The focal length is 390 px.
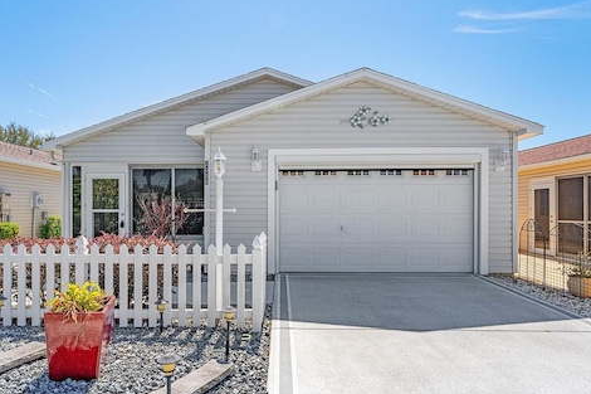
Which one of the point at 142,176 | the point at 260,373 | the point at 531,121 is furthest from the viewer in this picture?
the point at 142,176

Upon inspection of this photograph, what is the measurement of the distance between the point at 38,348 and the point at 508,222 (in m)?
8.43

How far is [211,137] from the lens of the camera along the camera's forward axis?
8331mm

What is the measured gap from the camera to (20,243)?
473 cm

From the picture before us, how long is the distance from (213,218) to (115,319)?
13.3 ft

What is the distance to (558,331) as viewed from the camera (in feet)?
16.0

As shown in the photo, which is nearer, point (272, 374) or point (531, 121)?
point (272, 374)

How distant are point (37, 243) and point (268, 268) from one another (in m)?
4.43

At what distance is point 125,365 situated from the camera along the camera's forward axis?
3.36 m

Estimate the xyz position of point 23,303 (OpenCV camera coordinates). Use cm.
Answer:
(-318, 125, 443)

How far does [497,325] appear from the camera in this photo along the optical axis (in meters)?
5.08

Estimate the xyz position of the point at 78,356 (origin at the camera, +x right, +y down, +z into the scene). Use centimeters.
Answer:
(-174, 128, 304)

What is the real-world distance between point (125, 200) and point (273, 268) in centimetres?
423

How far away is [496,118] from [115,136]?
28.3ft

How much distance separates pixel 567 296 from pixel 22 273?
8113mm

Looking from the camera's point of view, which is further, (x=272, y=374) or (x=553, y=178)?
(x=553, y=178)

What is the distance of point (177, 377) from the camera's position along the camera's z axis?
3.13 metres

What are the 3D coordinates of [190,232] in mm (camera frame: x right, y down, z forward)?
(-2604, 872, 9580)

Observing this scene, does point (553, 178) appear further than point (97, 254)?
Yes

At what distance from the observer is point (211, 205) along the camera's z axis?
8.34 meters

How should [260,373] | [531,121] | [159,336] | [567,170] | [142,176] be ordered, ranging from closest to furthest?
[260,373] → [159,336] → [531,121] → [142,176] → [567,170]

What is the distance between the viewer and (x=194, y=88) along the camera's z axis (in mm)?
9966

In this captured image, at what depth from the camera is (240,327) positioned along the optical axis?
14.6 feet
